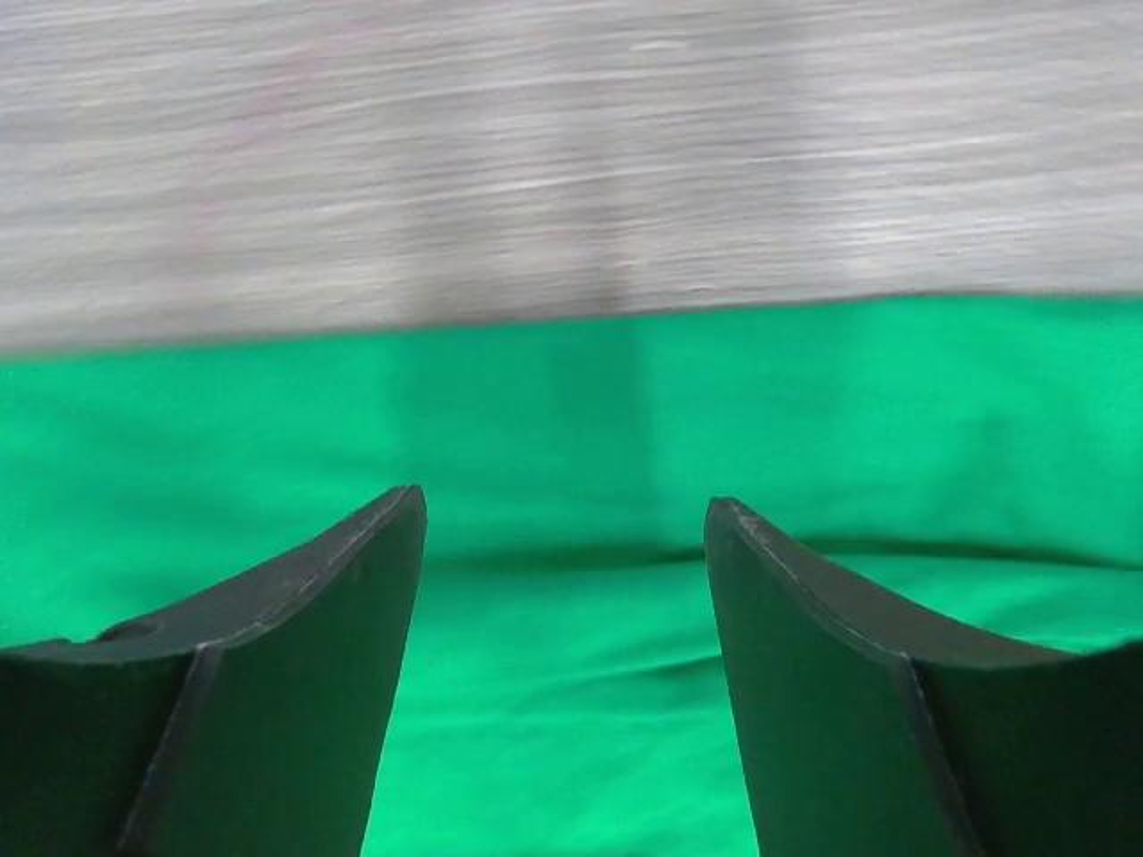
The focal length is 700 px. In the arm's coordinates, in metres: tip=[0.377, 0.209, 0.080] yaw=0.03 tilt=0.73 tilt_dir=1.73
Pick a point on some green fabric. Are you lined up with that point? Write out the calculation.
Green fabric: pixel (951, 445)
Going straight down, the gripper lands at: (584, 464)
Gap right in the image ~ 0.103 m
Gap up in the image ~ 0.007 m
Image right, in the arm's axes = (cos(yaw), sin(yaw)) = (cos(0.03), sin(0.03)) = (1.000, 0.030)
Image up, in the arm's axes = (-sin(yaw), cos(yaw)) = (-0.030, 1.000)
Move = gap right * image right + gap up * image up = 0.103 * (1.000, 0.030) + 0.007 * (-0.030, 1.000) = (0.103, 0.010) m
New position = tip + move = (0.377, 0.209) + (0.103, 0.010) = (0.480, 0.219) m
Length of the move = sqrt(0.103**2 + 0.010**2) = 0.103 m
Lined up (within 0.02 m)? 0.103 >= 0.02, so no
